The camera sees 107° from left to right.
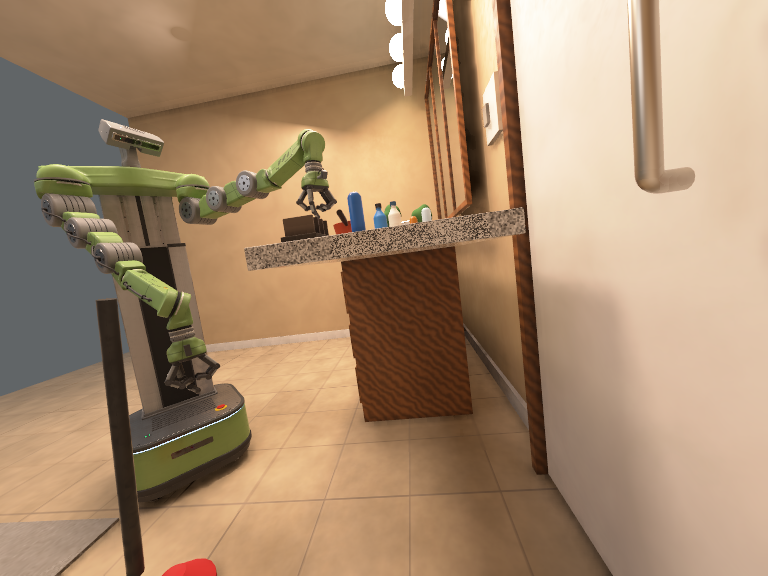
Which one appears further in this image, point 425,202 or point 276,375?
point 425,202

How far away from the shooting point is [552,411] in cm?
87.0

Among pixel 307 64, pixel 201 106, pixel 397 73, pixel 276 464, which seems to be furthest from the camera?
pixel 201 106

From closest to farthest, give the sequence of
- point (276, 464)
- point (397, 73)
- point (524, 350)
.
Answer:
point (524, 350) < point (276, 464) < point (397, 73)

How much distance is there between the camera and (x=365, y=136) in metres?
2.91

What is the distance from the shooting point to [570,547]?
74.6cm

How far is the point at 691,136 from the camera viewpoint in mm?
361

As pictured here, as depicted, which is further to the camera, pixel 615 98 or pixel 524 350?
pixel 524 350

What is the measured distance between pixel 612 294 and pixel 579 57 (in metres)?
0.46

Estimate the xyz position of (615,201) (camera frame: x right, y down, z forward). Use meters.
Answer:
(0.408, -0.153, 0.505)

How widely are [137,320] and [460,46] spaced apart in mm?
2175

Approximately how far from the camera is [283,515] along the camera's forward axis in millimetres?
963

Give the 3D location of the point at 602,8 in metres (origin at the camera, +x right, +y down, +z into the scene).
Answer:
(0.366, -0.469, 0.480)

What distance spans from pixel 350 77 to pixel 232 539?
349.8 centimetres

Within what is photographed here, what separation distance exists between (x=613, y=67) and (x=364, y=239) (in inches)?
20.02

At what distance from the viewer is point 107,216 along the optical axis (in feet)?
3.91

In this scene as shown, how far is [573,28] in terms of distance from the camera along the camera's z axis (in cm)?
55.9

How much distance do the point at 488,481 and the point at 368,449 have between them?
498 millimetres

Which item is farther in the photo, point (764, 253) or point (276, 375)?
point (276, 375)

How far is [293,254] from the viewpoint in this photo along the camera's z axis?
1.988 ft

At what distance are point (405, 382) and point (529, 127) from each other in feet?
3.74

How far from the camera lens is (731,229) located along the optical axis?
0.33 metres

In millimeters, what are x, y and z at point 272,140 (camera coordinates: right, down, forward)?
(-1169, -1546, 3000)
